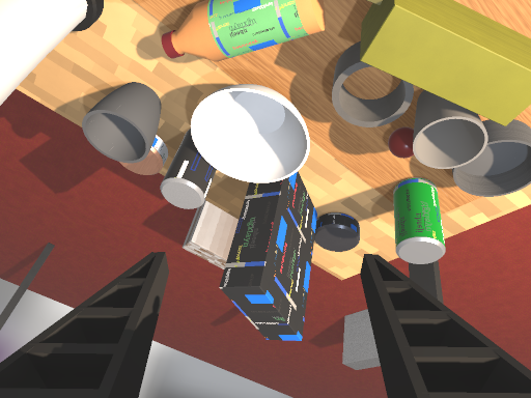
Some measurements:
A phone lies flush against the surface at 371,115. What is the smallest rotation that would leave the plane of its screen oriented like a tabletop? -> 90°
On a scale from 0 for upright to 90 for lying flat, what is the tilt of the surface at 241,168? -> 24°
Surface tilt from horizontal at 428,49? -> 0°
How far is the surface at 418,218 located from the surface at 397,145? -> 0.11m
